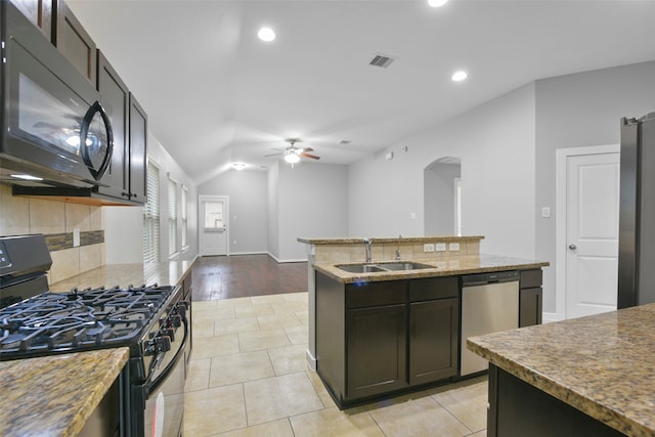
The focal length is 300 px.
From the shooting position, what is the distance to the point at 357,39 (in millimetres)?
2762

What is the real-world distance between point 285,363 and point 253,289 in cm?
284

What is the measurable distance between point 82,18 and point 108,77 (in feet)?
1.42

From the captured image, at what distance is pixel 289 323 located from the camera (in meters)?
3.54

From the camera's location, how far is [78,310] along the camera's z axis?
1.16 metres

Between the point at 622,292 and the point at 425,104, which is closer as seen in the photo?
the point at 622,292

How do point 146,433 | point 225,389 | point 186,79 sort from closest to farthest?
point 146,433 → point 225,389 → point 186,79

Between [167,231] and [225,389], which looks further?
[167,231]

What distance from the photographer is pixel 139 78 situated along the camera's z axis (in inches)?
98.0

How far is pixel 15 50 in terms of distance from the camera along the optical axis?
31.1 inches

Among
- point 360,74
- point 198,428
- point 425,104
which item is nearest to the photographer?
point 198,428

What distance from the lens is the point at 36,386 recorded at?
0.67 metres

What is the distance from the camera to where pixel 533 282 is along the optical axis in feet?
8.09

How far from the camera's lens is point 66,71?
104 cm

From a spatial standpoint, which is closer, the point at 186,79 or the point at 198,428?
the point at 198,428

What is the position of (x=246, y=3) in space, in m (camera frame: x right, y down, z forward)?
(-0.63, -1.68, 2.30)

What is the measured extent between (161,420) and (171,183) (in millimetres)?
5192

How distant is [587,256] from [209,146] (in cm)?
595

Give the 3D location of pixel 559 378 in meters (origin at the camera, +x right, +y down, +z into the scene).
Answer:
(0.51, 0.35, 0.64)

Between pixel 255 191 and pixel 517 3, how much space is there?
8.97 meters

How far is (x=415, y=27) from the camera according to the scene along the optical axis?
8.55 ft

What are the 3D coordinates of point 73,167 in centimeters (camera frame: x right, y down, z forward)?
(-94, -19, 109)

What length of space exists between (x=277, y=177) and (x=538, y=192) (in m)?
6.31
